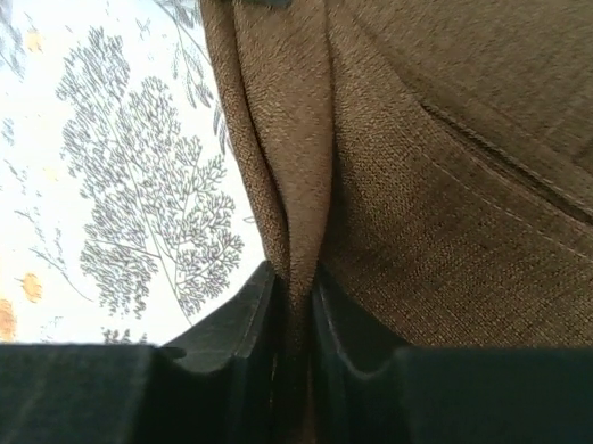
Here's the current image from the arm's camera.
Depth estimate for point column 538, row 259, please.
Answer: 4.9 inches.
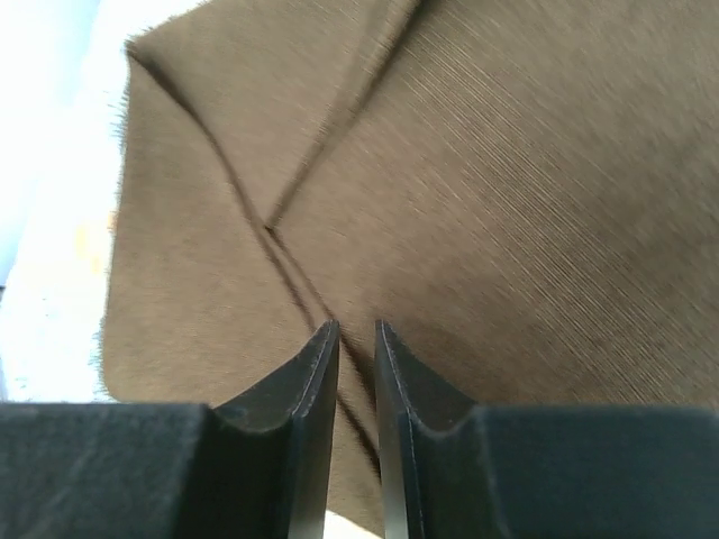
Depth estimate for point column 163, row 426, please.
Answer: 1.3 inches.
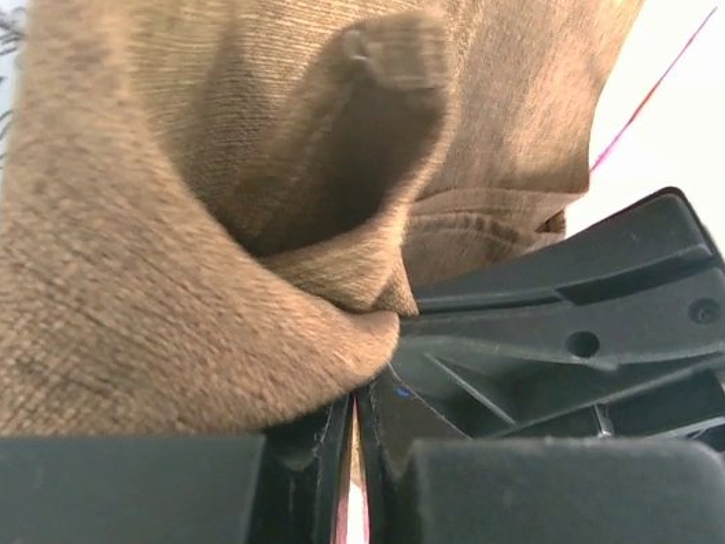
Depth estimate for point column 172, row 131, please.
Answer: 3.7 inches.
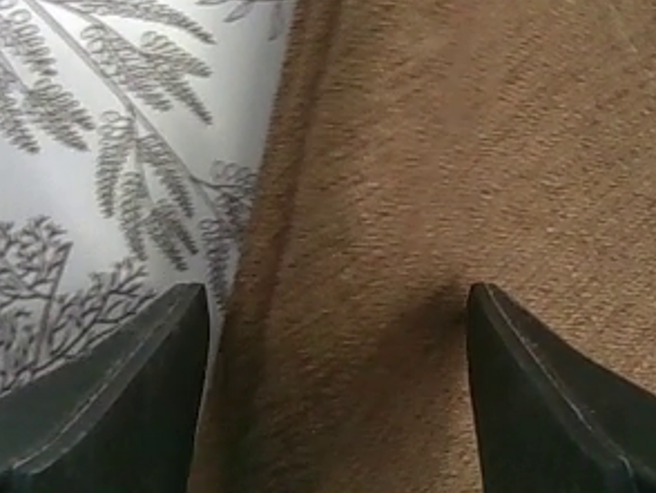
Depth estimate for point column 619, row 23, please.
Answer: 6.5 inches.
